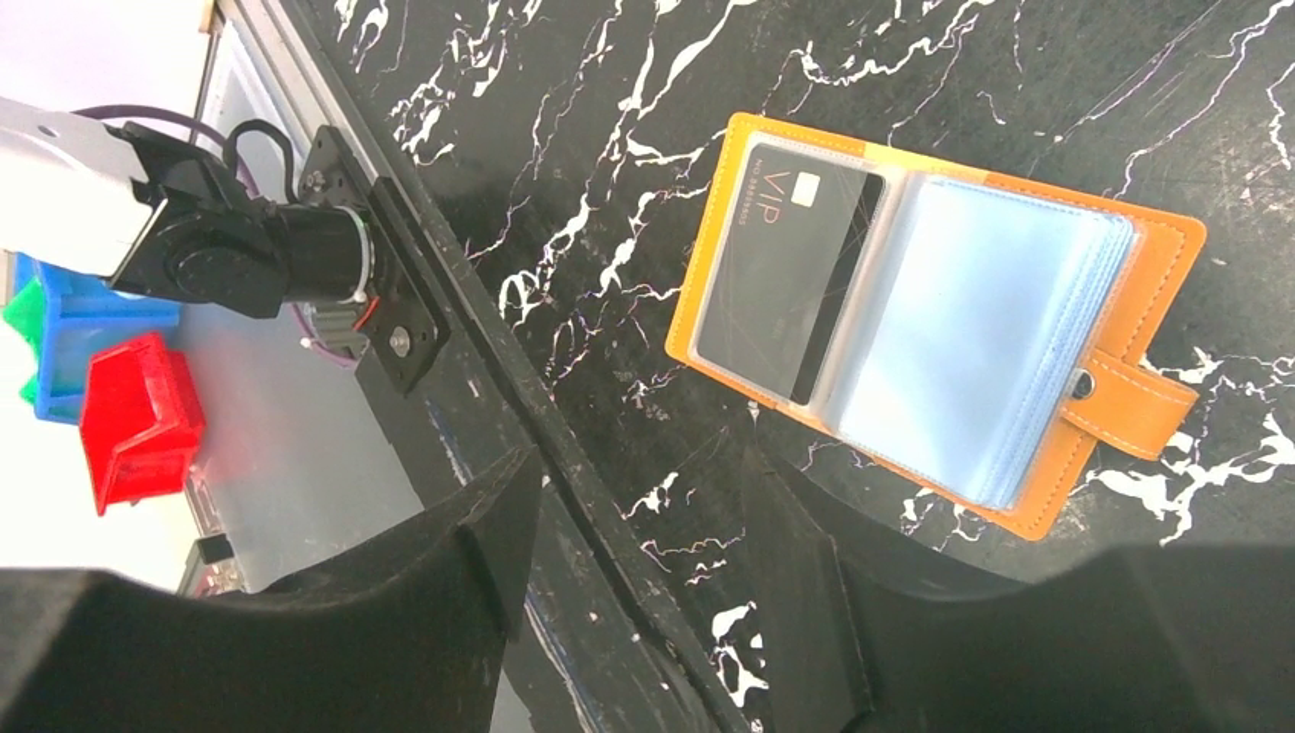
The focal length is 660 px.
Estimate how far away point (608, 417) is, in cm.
32.9
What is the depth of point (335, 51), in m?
0.455
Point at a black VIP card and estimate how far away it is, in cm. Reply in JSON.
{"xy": [807, 197], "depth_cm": 23.6}
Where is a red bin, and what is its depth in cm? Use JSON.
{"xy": [141, 413], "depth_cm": 70.9}
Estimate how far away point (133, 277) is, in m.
0.331
